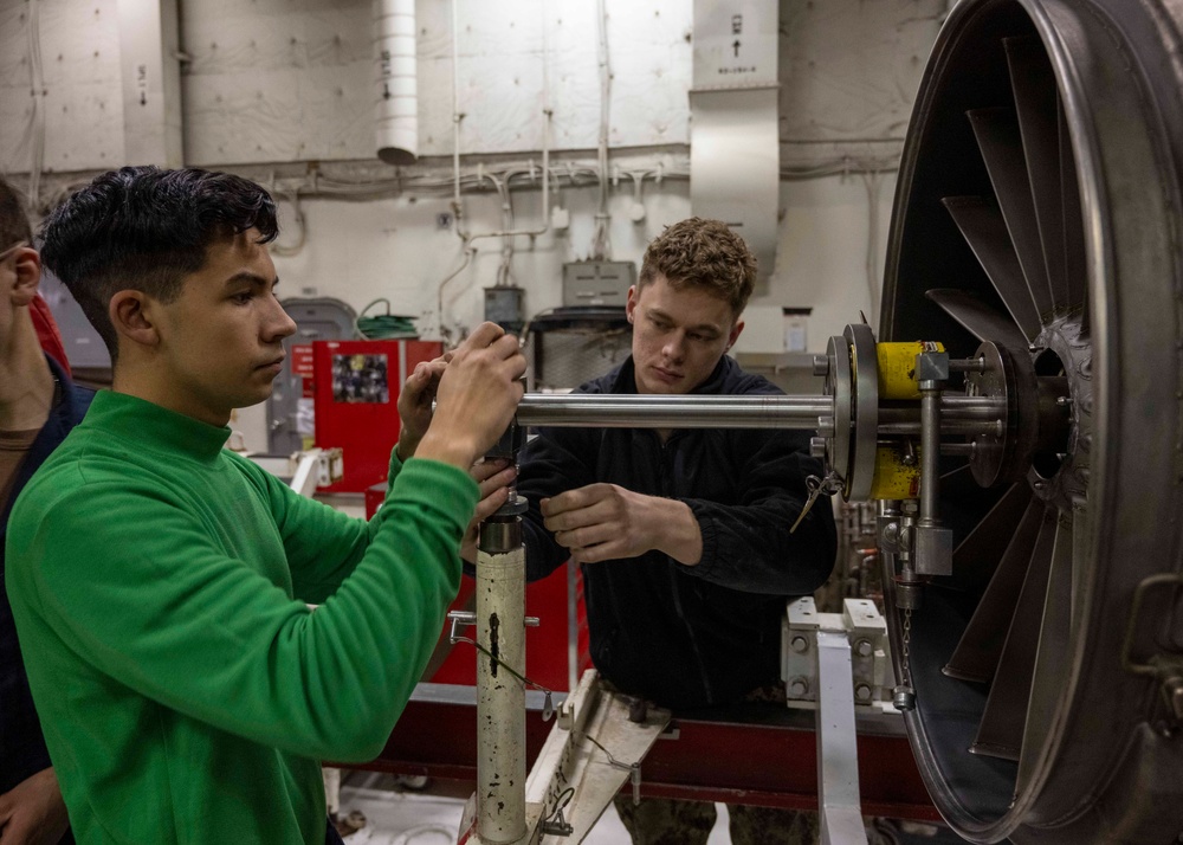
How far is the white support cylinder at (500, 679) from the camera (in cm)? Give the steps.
Endpoints: (502, 554), (502, 844)
Actual size ≈ 31.8 cm
Apparent size = 844 - 554 = 290 px
Focal length ≈ 750 px
Depth = focal length × actual size / apparent size = 750 × 31.8 / 290 = 82.2 cm
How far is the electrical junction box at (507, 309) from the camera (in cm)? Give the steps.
Endpoints: (509, 285), (509, 331)
Actual size ≈ 26.4 cm
Apparent size = 331 - 285 = 46 px
Depth = focal length × actual size / apparent size = 750 × 26.4 / 46 = 430.4 cm
